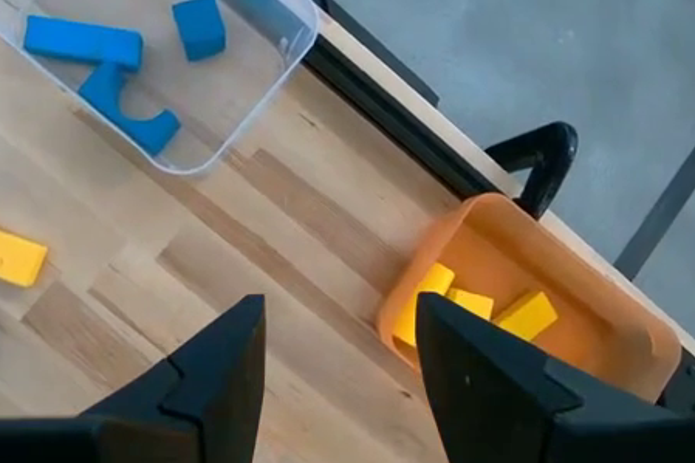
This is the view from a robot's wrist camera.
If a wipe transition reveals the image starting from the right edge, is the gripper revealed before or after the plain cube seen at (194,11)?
before

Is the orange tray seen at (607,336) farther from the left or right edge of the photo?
left

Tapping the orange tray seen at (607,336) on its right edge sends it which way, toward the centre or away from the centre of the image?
toward the centre

